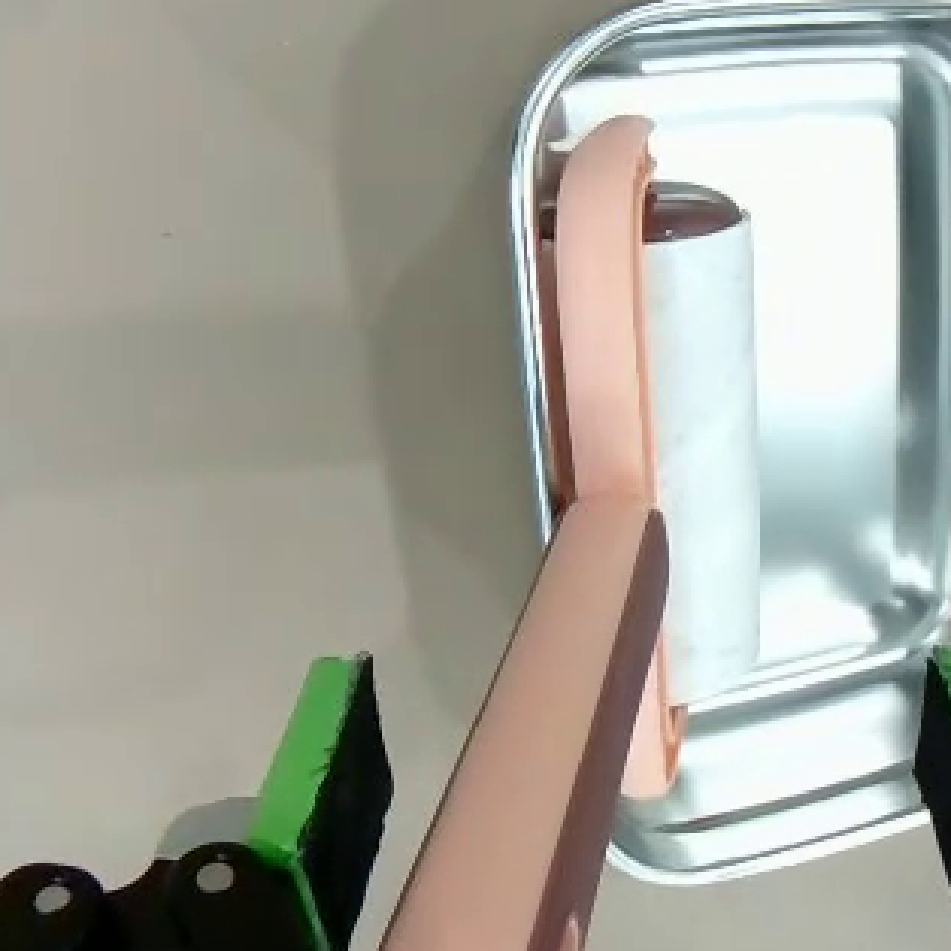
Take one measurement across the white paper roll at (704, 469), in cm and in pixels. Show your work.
True size ≈ 10.4 cm
Endpoints: (697, 185), (710, 690)
Size in the image = sqrt((710 - 697)^2 + (690 - 185)^2) = 505 px
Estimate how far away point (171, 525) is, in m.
0.232
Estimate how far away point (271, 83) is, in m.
0.211
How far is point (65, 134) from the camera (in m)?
0.202
